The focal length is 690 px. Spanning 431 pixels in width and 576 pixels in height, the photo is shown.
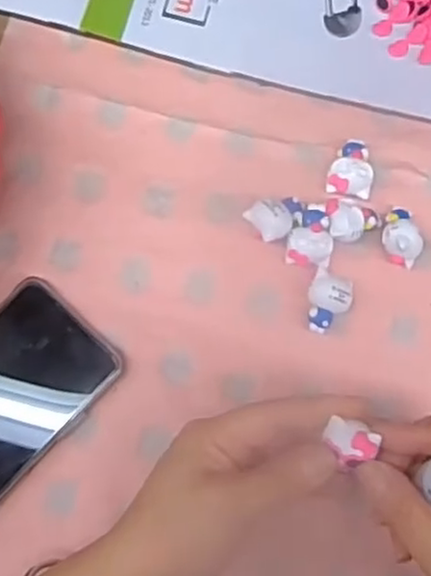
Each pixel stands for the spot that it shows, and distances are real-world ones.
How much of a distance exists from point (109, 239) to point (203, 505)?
17.7 cm

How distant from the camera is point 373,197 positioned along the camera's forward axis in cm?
40.9

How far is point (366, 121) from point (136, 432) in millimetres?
229

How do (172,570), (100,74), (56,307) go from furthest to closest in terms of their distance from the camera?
1. (100,74)
2. (56,307)
3. (172,570)

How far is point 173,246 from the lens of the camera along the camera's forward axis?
0.412 meters

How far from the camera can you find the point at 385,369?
1.263ft

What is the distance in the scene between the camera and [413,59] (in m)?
0.415

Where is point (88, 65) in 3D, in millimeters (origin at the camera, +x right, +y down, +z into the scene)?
(-78, -137, 428)

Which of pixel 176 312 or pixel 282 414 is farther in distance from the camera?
pixel 176 312

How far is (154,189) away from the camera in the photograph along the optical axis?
417mm

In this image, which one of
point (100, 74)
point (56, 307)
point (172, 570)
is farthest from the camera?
point (100, 74)

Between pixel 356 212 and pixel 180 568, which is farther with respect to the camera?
pixel 356 212

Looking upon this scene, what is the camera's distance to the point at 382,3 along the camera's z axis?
0.420 meters

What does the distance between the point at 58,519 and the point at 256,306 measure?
162 millimetres

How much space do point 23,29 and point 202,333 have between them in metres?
0.221

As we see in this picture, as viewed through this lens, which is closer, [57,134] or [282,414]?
[282,414]

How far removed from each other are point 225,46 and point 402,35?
106 millimetres

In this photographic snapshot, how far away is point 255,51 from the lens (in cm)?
41.9

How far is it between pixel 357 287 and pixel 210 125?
131mm

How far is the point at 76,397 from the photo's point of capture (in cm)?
38.4

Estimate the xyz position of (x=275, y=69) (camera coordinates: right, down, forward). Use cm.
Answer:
(3.6, -13.0, 41.8)

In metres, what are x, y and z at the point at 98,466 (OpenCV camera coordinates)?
(-0.065, 0.099, 0.379)

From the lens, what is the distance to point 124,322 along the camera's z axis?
0.400 m
